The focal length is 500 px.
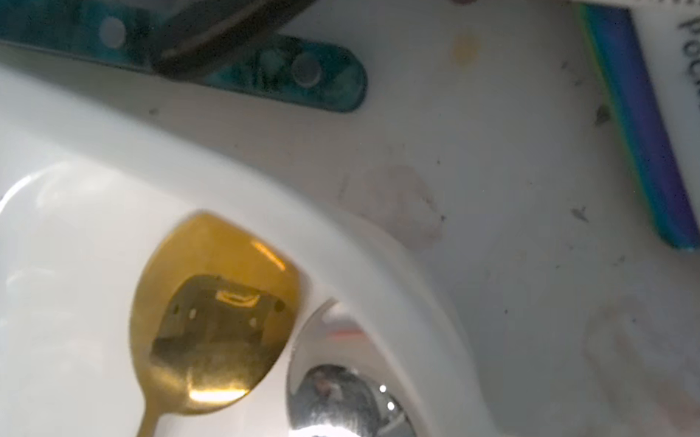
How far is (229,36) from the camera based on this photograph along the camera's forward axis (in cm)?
9.8

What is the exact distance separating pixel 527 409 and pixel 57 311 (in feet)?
0.381

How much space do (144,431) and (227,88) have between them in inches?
3.22

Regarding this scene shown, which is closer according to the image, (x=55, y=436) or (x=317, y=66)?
(x=317, y=66)

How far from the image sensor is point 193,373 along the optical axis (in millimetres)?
109

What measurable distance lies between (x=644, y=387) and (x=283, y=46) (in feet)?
0.354

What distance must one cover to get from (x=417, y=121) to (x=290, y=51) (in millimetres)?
32

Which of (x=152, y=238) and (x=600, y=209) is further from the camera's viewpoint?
(x=152, y=238)

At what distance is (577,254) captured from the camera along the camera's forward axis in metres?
0.105

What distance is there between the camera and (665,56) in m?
0.084

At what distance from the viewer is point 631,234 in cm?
10.2

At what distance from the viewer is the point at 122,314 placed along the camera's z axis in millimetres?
126

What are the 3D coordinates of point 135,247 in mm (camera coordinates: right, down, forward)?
(-50, 7, 124)

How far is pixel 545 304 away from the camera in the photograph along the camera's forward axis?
10.8 centimetres

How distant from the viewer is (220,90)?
12.9 centimetres

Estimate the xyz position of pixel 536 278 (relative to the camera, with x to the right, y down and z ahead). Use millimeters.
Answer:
(43, 13, 109)

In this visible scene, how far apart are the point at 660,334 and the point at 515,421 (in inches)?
1.49

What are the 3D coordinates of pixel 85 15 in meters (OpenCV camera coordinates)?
(-0.057, -0.041, 0.122)

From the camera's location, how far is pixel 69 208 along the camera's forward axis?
0.415ft
